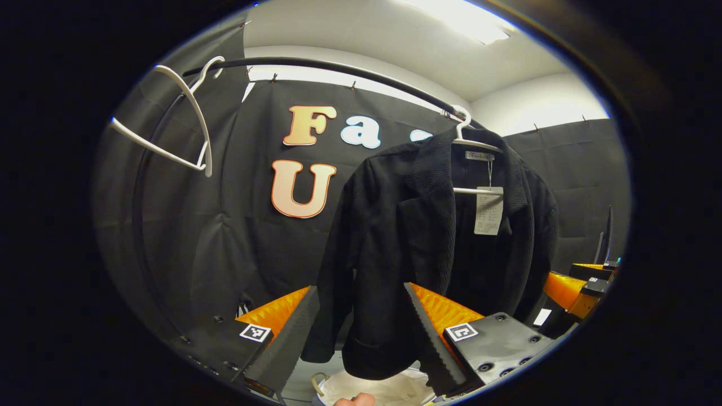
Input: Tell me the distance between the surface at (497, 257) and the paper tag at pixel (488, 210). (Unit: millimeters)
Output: roughly 92 mm
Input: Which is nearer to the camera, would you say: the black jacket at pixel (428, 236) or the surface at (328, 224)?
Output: the black jacket at pixel (428, 236)
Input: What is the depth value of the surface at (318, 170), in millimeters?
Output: roughly 844 mm
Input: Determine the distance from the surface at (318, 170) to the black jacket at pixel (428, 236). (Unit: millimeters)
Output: roughly 723 mm
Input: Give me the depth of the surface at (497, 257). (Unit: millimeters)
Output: roughly 222 mm
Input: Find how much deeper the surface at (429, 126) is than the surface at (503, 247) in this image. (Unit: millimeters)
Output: roughly 833 mm
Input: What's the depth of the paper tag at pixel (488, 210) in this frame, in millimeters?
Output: roughly 245 mm
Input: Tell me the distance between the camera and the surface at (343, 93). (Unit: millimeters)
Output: roughly 962 mm
